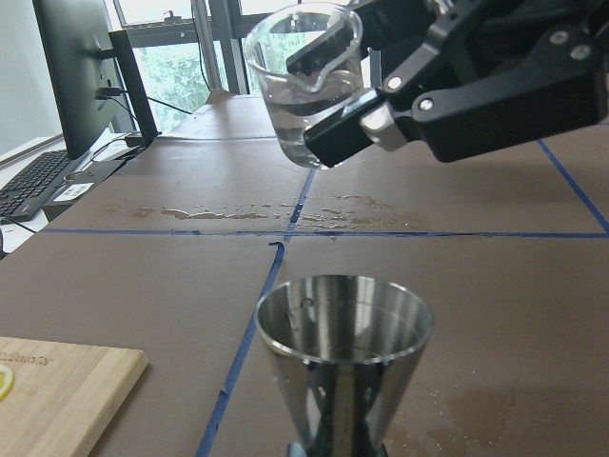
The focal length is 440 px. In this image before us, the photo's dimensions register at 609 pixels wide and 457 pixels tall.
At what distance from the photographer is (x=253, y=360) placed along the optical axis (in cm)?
41.4

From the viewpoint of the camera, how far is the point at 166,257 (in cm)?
58.6

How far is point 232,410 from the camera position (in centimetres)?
36.8

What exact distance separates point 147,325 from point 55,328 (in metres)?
0.105

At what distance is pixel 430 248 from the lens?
0.544 m

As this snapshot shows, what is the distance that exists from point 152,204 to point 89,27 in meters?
0.523

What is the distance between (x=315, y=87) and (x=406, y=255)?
14.28 inches

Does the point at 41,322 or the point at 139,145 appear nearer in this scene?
the point at 41,322

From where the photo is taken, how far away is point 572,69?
149 millimetres

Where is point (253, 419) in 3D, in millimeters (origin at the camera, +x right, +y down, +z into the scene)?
(-42, 153, 359)

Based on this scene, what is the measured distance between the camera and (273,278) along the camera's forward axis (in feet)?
1.714

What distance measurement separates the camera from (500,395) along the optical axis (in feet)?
1.164

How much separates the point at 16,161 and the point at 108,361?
1.193 meters

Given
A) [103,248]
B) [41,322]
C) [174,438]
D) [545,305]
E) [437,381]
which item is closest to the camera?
[174,438]

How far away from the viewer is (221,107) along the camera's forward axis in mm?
1239

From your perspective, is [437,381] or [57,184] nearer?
[437,381]

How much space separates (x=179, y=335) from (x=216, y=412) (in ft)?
0.364

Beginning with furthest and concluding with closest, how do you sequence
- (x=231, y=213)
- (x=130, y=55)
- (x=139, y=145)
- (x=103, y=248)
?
(x=139, y=145), (x=130, y=55), (x=231, y=213), (x=103, y=248)

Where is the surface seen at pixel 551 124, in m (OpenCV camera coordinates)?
(0.090, -0.039, 0.162)

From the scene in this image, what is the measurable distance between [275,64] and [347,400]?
155 millimetres

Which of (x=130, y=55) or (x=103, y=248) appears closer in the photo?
(x=103, y=248)

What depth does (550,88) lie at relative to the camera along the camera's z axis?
152 millimetres

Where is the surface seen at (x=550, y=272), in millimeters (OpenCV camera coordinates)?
(266, 45, 479)
